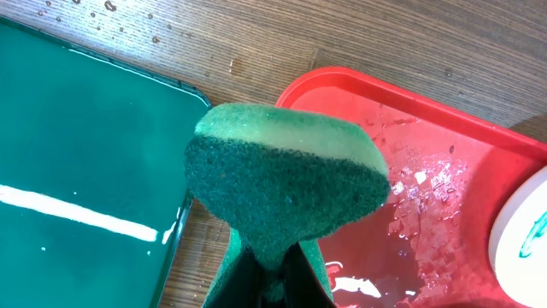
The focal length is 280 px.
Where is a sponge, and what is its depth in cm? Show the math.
Position in the image: (287, 169)
Endpoints: (200, 200), (386, 196)
Size in pixels = sqrt((386 - 200)**2 + (200 - 196)**2) = 186 px
Real size ~ 5.1 cm
Distance from the camera = focal length * real size / size in pixels = 280 * 5.1 / 186 = 7.7 cm
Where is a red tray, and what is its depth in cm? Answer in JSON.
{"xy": [413, 249], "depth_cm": 27.2}
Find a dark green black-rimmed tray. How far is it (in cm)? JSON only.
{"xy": [99, 118], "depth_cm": 21.0}
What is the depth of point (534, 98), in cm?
24.7
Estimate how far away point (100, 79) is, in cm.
20.3
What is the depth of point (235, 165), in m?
0.070
